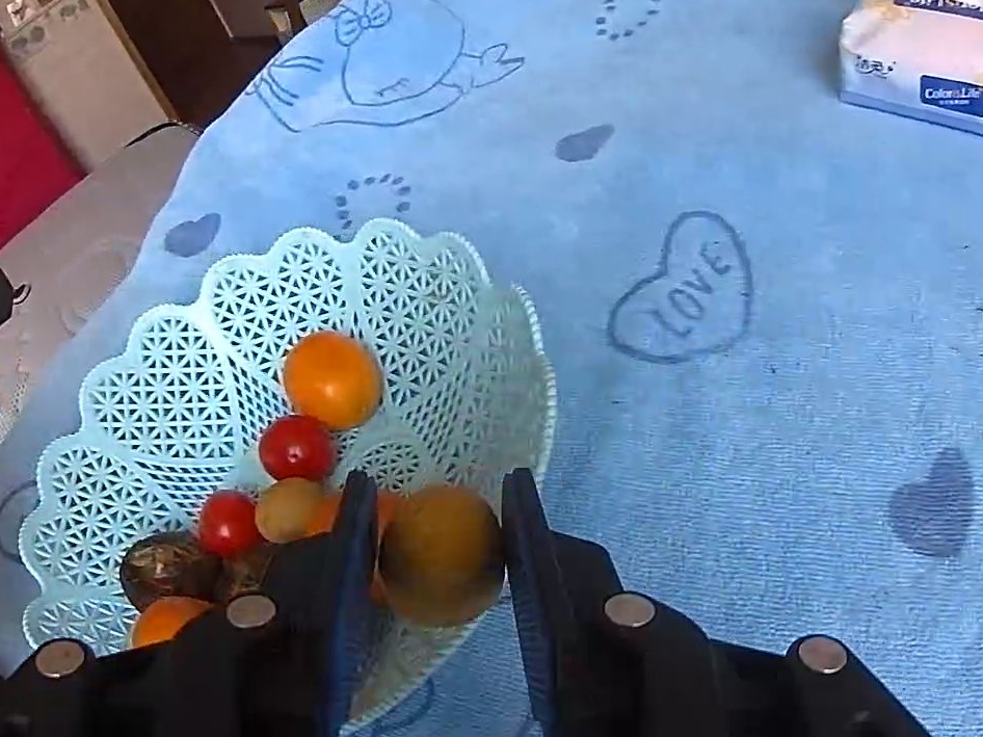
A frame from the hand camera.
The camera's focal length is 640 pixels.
Pick the farther one: the blue cloth or the orange @ (331, 378).
Answer:
orange
What's the grasp width for the orange @ (331, 378)? (Unit: cm) A rough figure will do.
Answer:
4
Give the depth of the tomato @ (297, 449) relative to the camera. (Unit: cm) A rough figure will do.
Answer:
23
Range to the lattice basket? (Unit: cm) A rough figure will do.
Answer:
28
